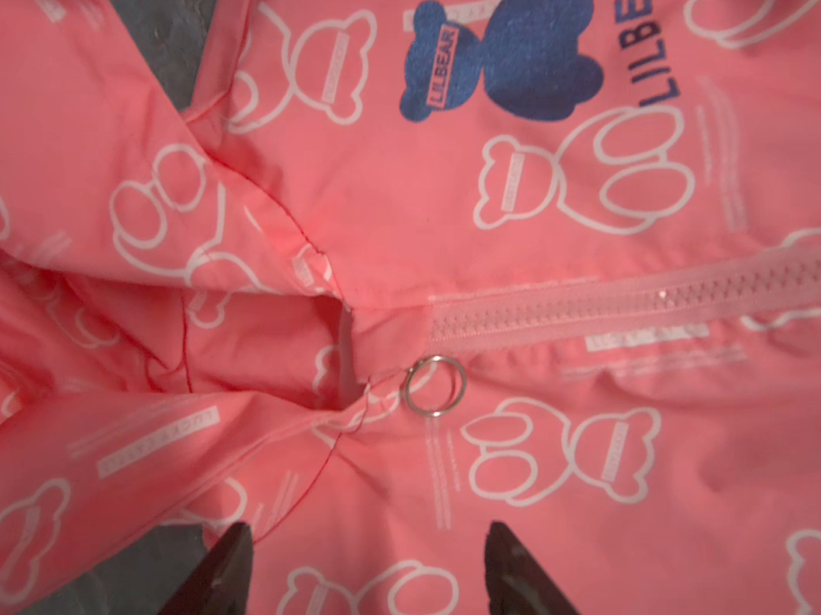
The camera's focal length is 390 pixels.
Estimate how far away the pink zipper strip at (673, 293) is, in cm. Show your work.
Real span ≈ 1.6 cm
Edge pixels: (671, 272), (678, 324)
Span in the image = √((678 - 671)² + (324 - 272)²) = 52 px
Distance from the camera = focal length × real span / span in the image = 390 × 1.6 / 52 = 12.0 cm
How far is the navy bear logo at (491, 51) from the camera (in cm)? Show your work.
Real span ≈ 5.6 cm
Edge pixels: (408, 52), (578, 51)
Span in the image = √((578 - 408)² + (52 - 51)²) = 170 px
Distance from the camera = focal length × real span / span in the image = 390 × 5.6 / 170 = 12.8 cm
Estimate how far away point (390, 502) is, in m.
0.14
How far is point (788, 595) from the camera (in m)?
0.12
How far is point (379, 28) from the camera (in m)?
0.13
